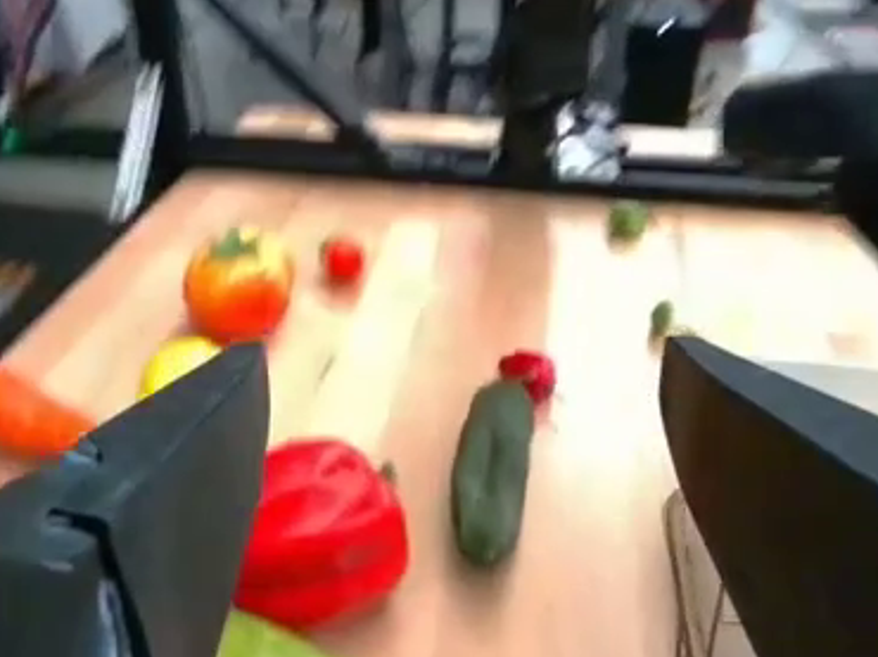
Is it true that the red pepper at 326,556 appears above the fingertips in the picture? no
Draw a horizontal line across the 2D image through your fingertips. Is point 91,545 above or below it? below
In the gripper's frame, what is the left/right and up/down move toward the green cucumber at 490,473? right by 4 centimeters; down by 19 centimeters
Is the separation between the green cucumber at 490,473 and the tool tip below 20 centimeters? no
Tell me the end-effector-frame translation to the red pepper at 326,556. left by 3 centimeters; down by 18 centimeters; forward by 17 centimeters
